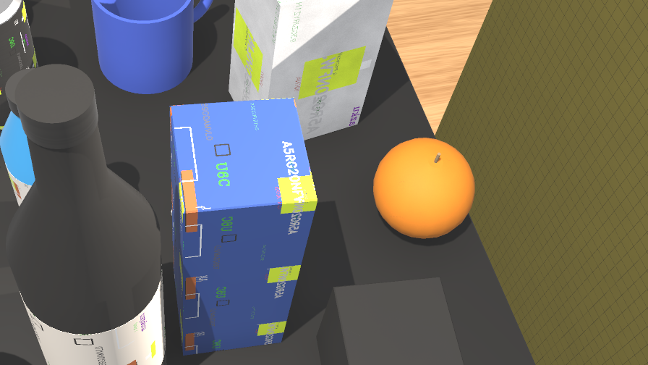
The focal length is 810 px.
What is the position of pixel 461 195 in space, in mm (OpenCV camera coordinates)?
(104, 10, 614)

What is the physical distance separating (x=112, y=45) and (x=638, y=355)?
2.488 feet

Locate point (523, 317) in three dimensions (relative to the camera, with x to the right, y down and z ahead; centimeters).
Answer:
(32.2, 21.7, 130.4)

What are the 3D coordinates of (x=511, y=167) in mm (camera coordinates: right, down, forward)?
(292, -23, 1263)

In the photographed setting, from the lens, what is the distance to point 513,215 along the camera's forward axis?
4.204 feet

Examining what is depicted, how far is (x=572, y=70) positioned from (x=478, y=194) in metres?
0.367

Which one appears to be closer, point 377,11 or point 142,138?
point 377,11

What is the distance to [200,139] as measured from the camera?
1.452 feet

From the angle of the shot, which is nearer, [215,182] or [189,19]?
[215,182]

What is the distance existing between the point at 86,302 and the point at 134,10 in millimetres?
397

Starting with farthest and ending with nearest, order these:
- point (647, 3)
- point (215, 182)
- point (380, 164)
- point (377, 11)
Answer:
point (647, 3) > point (380, 164) > point (377, 11) > point (215, 182)

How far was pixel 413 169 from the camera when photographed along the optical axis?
61.1 centimetres

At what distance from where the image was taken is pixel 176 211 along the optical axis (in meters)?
0.489

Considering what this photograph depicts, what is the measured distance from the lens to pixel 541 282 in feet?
4.046

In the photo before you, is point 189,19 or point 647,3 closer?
point 189,19

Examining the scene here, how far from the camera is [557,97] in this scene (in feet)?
3.642

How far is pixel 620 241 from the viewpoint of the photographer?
1028 millimetres

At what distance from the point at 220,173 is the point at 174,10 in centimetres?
33.1

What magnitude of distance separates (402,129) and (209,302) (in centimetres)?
28.1

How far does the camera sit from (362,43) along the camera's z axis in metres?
0.620

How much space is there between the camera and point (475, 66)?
52.06 inches

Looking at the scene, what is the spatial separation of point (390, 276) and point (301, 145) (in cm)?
22.1

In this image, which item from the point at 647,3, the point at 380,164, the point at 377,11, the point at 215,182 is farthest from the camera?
the point at 647,3
